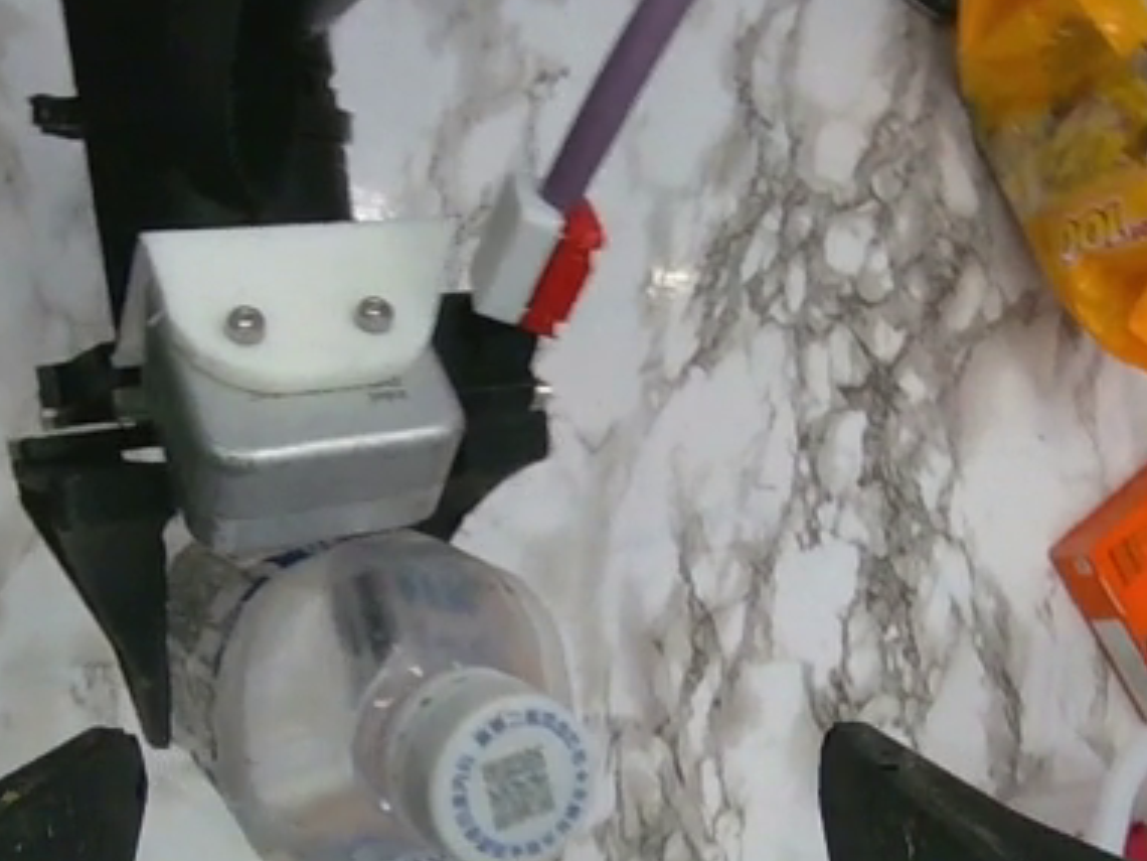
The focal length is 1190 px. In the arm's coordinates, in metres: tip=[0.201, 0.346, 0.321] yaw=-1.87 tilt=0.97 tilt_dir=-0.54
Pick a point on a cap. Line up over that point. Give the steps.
Cap: at (487, 756)
Going straight down, the gripper lands at: (413, 741)
Offset right in the image: about 0.010 m
Offset up in the image: about -0.002 m
Image right, in the arm's axes = (cos(yaw), sin(yaw)) = (cos(-1.87), sin(-1.87)) = (-0.295, -0.956)
Image up, in the arm's axes = (-sin(yaw), cos(yaw)) = (0.956, -0.295)
Move = offset right * image right + offset up * image up = 0.010 * (-0.295, -0.956) + (-0.002) * (0.956, -0.295) = (-0.005, -0.009) m
New position = tip + move = (0.201, 0.346) + (-0.005, -0.009) = (0.196, 0.337) m
Length of the move = sqrt((-0.005)^2 + (-0.009)^2) = 0.010 m
Already lined up (within 0.02 m)? 0.010 < 0.02, so yes
